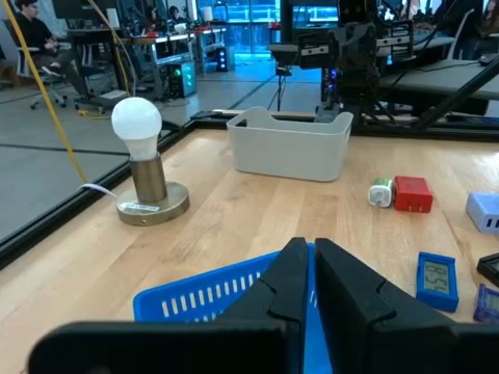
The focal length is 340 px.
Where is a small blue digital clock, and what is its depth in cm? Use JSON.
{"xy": [437, 275], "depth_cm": 32.7}
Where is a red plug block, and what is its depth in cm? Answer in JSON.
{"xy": [414, 197], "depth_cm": 44.7}
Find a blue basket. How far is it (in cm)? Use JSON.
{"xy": [189, 300], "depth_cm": 26.4}
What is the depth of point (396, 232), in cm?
41.6
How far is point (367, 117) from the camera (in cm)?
75.9
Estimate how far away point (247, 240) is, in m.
0.406
